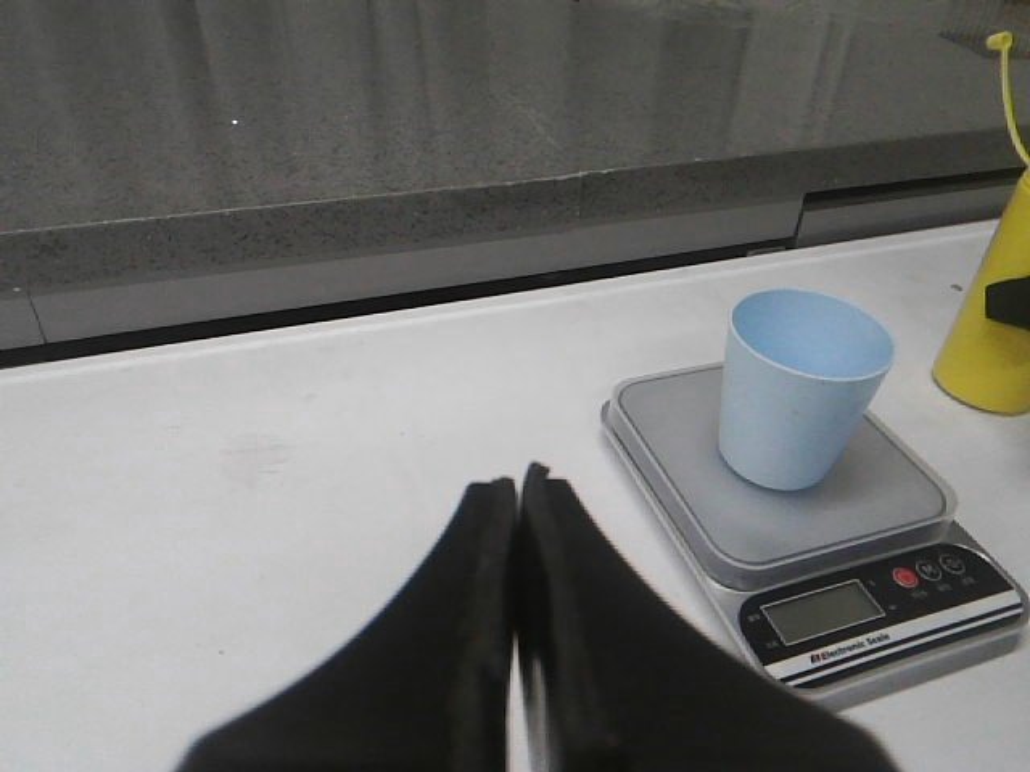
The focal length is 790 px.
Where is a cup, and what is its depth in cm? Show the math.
Pixel: (810, 357)
Edges: (742, 476), (832, 296)
Apparent span = √((832 − 742)² + (476 − 296)²) = 201 px
True span ≈ 10.3 cm
Distance from the camera = focal length × true span / apparent span = 790 × 10.3 / 201 = 40.5 cm
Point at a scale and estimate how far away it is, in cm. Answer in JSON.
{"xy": [848, 587], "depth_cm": 37.9}
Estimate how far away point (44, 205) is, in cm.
50.4
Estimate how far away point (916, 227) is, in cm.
74.2
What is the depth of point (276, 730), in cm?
5.8
